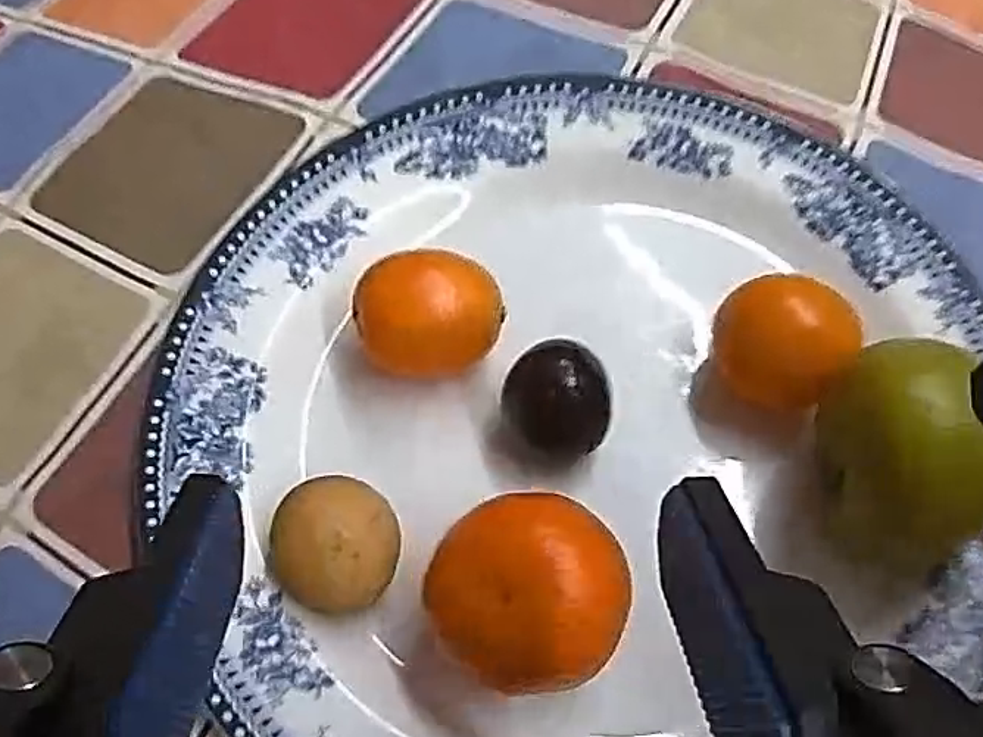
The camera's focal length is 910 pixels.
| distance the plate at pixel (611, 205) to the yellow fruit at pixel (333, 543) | 0.124 metres. |
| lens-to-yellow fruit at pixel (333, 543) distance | 0.175 metres. |
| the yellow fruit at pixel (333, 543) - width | 0.027 metres. |
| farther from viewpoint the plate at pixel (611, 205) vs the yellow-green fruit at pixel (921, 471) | The plate. |
